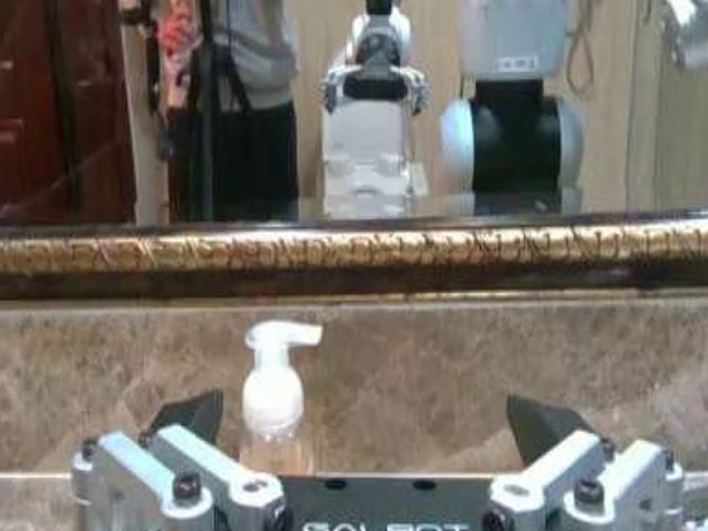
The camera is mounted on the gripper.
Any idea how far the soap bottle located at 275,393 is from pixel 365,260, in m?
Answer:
0.100
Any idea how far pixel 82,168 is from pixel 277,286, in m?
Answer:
1.310
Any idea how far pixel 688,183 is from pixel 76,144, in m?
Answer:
1.548
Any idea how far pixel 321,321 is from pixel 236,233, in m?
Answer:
0.075
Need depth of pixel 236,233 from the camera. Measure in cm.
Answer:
40.7
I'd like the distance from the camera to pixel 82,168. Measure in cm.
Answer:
153.2
